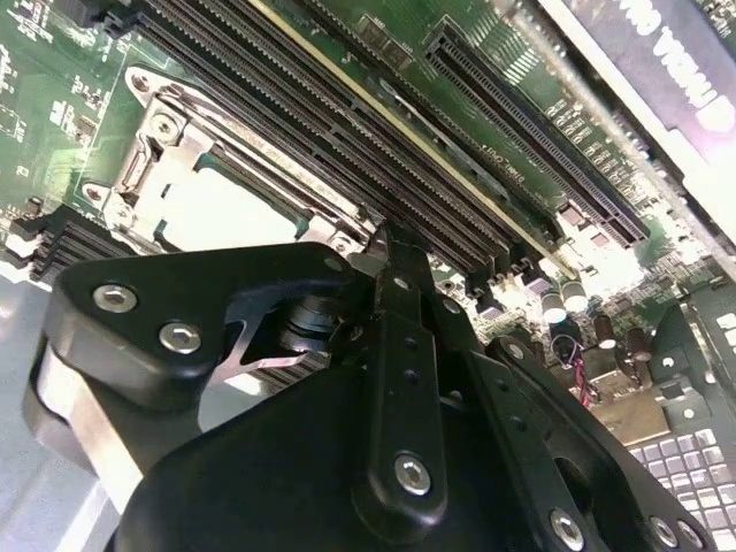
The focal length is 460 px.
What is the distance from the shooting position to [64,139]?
157 millimetres

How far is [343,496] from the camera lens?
0.204ft

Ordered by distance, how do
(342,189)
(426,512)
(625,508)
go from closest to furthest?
(426,512), (625,508), (342,189)

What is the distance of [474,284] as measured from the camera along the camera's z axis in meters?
0.164

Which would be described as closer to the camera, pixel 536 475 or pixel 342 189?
pixel 536 475

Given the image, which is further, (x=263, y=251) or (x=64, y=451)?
(x=263, y=251)

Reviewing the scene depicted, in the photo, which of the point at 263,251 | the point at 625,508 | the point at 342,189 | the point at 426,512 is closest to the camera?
the point at 426,512

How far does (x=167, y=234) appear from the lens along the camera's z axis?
17.1 centimetres

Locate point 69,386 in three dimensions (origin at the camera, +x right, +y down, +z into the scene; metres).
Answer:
(-0.046, 0.018, 0.070)

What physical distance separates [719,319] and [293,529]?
0.161 metres

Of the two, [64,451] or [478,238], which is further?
[478,238]

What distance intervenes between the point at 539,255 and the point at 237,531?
0.126 metres

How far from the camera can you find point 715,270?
15.6 cm

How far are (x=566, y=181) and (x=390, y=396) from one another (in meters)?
0.091

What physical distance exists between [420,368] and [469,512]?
26 millimetres

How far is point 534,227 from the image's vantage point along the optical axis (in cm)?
15.0

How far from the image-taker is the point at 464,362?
0.319ft

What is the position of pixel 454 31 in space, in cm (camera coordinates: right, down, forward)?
(2.2, -6.0, 11.2)

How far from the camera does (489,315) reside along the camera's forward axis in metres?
0.161

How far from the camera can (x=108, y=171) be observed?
0.164 meters

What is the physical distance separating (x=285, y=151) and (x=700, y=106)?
114mm

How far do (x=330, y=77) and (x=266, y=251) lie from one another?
2.22 inches

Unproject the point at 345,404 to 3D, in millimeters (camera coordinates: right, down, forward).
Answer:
(-3, 22, 78)
